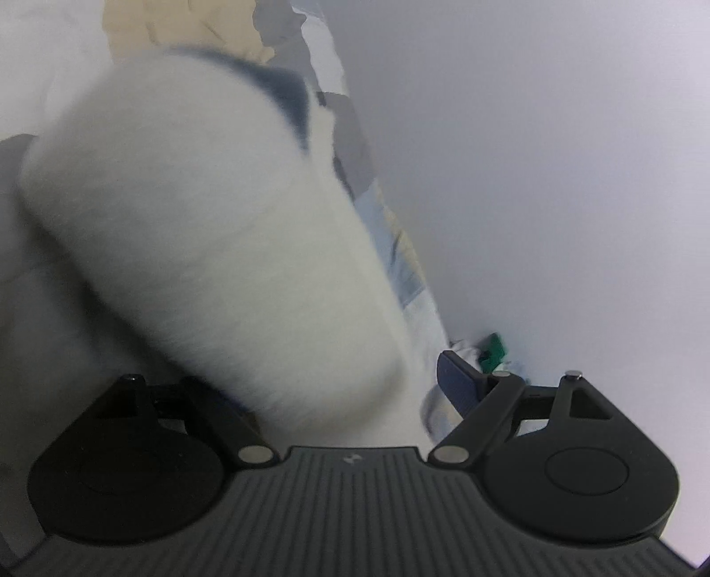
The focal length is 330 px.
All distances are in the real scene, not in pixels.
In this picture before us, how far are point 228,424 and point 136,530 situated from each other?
0.130 feet

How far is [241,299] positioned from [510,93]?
0.951m

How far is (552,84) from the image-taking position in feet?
2.267

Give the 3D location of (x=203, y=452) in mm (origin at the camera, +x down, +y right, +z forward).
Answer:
(36, -34, 63)

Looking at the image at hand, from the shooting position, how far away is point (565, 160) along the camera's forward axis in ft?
2.735

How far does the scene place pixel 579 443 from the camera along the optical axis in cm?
6.0

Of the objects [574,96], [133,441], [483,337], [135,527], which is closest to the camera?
[135,527]

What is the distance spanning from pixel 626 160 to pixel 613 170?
0.199 feet

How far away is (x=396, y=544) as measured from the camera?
0.143 feet

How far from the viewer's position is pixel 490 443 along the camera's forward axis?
0.072 m

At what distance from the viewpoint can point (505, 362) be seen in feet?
4.739

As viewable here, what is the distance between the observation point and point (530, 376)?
1.502 metres

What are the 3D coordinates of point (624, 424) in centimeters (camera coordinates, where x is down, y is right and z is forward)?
(3.6, 6.9, 6.3)

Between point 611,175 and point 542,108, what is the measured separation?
0.330m

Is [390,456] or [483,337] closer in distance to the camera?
[390,456]

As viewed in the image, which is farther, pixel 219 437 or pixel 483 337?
pixel 483 337

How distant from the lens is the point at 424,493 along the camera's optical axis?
55 mm

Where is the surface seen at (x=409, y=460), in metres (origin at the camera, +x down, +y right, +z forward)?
(0.036, 0.011, 0.064)

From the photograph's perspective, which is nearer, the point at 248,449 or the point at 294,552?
the point at 294,552

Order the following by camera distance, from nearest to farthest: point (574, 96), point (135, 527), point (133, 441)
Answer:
1. point (135, 527)
2. point (133, 441)
3. point (574, 96)

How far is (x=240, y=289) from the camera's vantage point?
8.7 cm

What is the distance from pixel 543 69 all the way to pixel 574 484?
0.991 m

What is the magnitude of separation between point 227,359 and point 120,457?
0.140 ft
